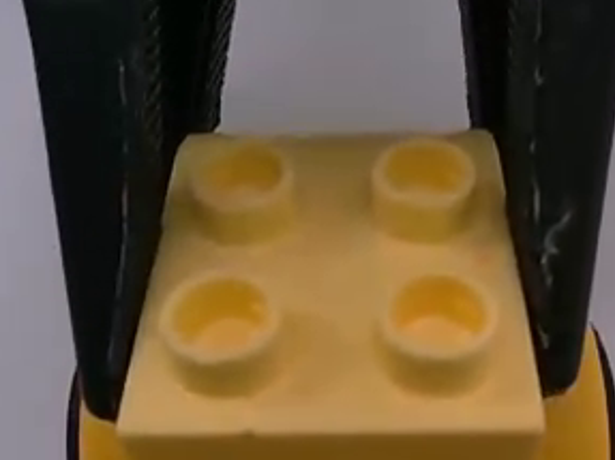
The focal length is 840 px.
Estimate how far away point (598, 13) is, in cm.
6.8
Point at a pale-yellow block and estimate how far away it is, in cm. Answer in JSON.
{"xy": [331, 388], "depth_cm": 6.7}
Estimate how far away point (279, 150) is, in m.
0.080
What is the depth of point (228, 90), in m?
0.180
